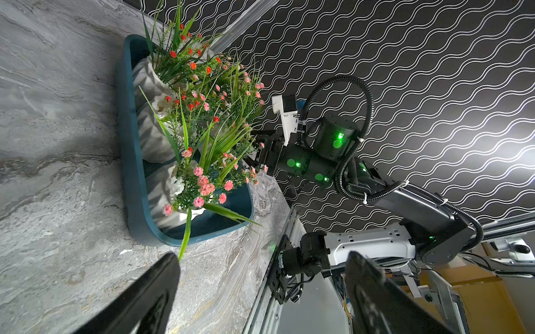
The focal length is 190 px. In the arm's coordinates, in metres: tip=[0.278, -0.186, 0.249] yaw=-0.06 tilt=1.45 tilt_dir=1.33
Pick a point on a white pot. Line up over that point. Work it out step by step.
White pot: at (162, 183)
Where the gripper would land: (62, 329)
Error right in the image ≈ -0.007 m (measured in the arm's xy plane; from this camera angle, the point appears right of the landing spot)
Error up in the image ≈ 0.135 m
Image right, in the arm's axes = (cos(yaw), sin(yaw)) = (cos(-0.06), sin(-0.06)) = (0.998, -0.060)
Image up, in the arm's axes = (-sin(yaw), cos(yaw)) = (0.060, 0.998)
Move = error right × image right + error up × image up = -0.007 × (0.998, -0.060) + 0.135 × (0.060, 0.998) = (0.001, 0.135) m
Target = tip + move = (0.278, -0.186) + (0.001, 0.135) = (0.279, -0.051) m
Length of the move = √(0.001² + 0.135²) = 0.135 m
Lined up before moving (within 0.02 m)? 0.135 ≥ 0.02, so no
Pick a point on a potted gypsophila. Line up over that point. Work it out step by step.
Potted gypsophila: at (199, 112)
Where the gripper would land: (62, 329)
Error right in the image ≈ -0.036 m (measured in the arm's xy plane; from this camera angle, the point appears right of the landing spot)
Error up in the image ≈ 0.195 m
Image right, in the arm's axes = (cos(yaw), sin(yaw)) = (cos(-0.06), sin(-0.06)) = (0.998, -0.060)
Image up, in the arm's axes = (-sin(yaw), cos(yaw)) = (0.060, 0.998)
Move = error right × image right + error up × image up = -0.036 × (0.998, -0.060) + 0.195 × (0.060, 0.998) = (-0.024, 0.197) m
Target = tip + move = (0.278, -0.186) + (-0.024, 0.197) = (0.254, 0.011) m
Length of the move = √((-0.024)² + 0.197²) = 0.198 m
Lined up before moving (within 0.02 m)? 0.198 ≥ 0.02, so no
